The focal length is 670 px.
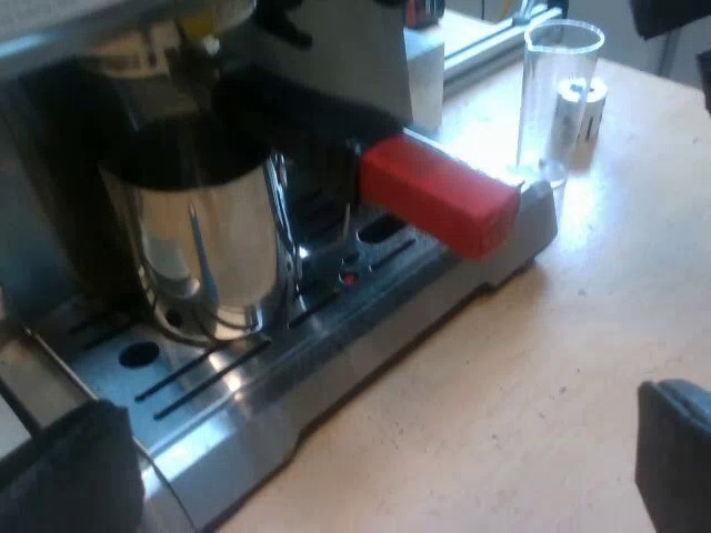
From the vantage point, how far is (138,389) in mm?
309

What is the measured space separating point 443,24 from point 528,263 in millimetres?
426

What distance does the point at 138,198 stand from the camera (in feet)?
0.928

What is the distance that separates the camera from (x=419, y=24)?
767 mm

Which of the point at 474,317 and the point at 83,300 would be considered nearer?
the point at 83,300

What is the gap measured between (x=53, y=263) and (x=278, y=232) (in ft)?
0.364

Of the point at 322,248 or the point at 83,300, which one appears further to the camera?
the point at 322,248

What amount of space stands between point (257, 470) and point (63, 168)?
16.5 cm

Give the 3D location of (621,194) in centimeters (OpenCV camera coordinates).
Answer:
(19.6, -6.8, 51.7)

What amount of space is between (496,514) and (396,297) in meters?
0.118

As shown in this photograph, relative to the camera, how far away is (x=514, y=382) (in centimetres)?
38.2

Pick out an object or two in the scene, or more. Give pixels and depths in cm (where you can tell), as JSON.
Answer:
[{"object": "tall measuring glass", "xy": [554, 100]}, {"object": "small pale cylinder", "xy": [591, 107]}, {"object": "red block", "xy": [439, 198], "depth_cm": 18.5}, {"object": "shiny metal mug", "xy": [199, 244], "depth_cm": 29.7}]

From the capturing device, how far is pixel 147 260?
1.010 ft

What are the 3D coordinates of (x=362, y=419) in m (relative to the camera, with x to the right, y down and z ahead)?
(-0.001, 0.074, 0.366)

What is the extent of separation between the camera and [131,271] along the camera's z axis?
0.361 meters

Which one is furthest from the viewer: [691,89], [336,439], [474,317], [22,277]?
[691,89]

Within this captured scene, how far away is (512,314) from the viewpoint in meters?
0.423

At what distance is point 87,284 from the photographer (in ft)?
1.148
